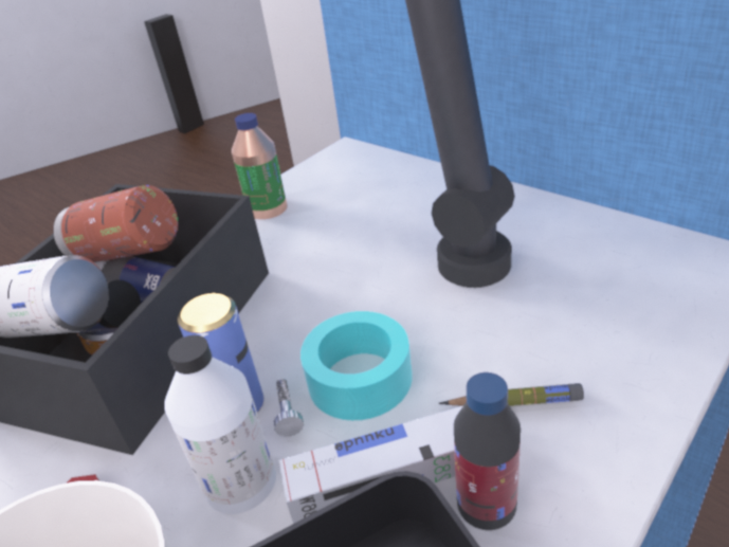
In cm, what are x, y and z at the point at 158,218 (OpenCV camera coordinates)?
(-22.8, -6.1, 70.2)

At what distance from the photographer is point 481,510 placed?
503mm

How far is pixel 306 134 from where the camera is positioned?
71.92 inches

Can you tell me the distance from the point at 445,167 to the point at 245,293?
0.295m

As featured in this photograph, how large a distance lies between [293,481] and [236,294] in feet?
0.979

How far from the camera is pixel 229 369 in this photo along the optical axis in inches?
20.17

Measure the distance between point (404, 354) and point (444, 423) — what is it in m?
0.088

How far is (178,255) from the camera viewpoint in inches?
34.46

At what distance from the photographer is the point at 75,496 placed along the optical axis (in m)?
0.499

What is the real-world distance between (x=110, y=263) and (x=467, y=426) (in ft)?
1.624

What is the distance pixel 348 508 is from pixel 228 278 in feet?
1.144

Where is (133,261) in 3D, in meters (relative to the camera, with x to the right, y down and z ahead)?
(-0.272, -0.014, 0.750)

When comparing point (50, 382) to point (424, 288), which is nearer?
point (50, 382)

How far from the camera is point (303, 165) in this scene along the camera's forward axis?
1.089 m

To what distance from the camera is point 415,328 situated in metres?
0.726

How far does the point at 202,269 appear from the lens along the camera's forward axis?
701 millimetres

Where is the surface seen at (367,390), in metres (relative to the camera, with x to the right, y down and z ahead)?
(0.003, 0.113, 0.604)

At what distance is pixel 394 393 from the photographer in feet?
2.047

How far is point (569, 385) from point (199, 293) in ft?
1.327
